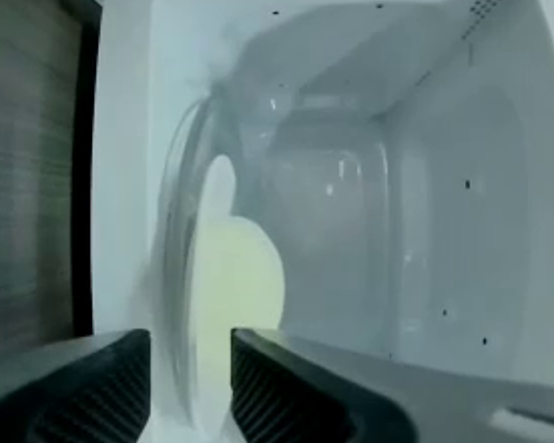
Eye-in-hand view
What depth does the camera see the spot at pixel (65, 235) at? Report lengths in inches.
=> 4.6 inches.
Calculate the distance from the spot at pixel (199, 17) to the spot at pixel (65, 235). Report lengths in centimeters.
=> roughly 13.0 centimeters
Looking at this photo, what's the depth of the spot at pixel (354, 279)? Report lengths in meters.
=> 0.375 meters, roughly.
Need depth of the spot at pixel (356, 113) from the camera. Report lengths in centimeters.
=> I'd estimate 34.2 centimeters.
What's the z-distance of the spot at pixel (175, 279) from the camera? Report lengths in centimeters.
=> The spot at pixel (175, 279) sits about 12.4 centimeters away.
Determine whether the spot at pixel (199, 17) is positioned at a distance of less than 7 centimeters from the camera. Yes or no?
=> no
